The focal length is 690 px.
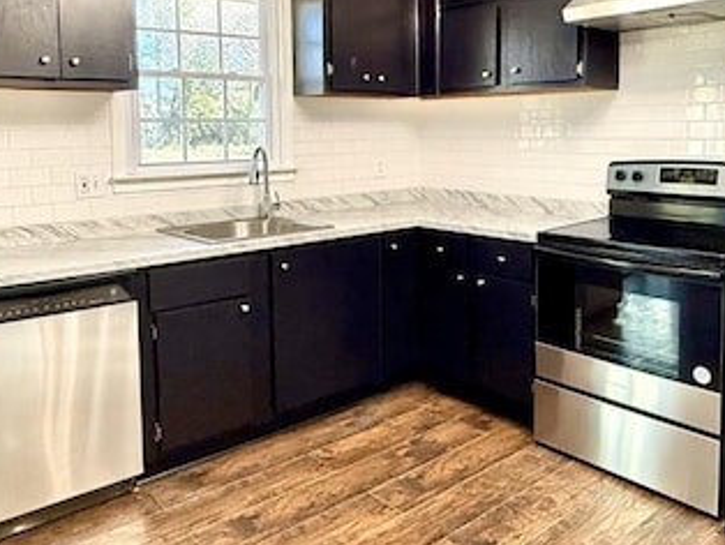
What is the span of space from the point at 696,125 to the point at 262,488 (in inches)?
94.1

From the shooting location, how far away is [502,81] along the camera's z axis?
3.39 metres

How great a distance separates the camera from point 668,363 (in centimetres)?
258

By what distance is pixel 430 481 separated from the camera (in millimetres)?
2835

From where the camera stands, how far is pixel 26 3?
2.53 meters

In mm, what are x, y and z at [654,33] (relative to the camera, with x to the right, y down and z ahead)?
(1370, -1120, 3044)

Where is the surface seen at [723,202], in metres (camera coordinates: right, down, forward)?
(1.53, -0.30, 2.83)

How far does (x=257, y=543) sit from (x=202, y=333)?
837 millimetres

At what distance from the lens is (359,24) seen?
354cm

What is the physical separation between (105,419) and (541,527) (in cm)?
161

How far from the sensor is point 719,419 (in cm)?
245

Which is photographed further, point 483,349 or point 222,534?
point 483,349

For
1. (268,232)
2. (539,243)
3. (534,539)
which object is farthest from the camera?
(268,232)

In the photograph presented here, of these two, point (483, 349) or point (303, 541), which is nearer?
point (303, 541)

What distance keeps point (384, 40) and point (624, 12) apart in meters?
1.42

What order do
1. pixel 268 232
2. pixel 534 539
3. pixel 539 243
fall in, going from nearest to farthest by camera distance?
pixel 534 539 → pixel 539 243 → pixel 268 232

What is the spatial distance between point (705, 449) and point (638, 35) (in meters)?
1.85

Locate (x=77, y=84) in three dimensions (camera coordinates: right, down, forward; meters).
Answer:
(-1.14, -0.76, 2.72)

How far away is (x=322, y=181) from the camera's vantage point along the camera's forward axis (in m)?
3.93

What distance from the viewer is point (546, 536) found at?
8.11 ft

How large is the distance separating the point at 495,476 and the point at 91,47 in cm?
235

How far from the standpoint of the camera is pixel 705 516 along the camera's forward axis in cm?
258

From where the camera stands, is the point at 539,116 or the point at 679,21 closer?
the point at 679,21
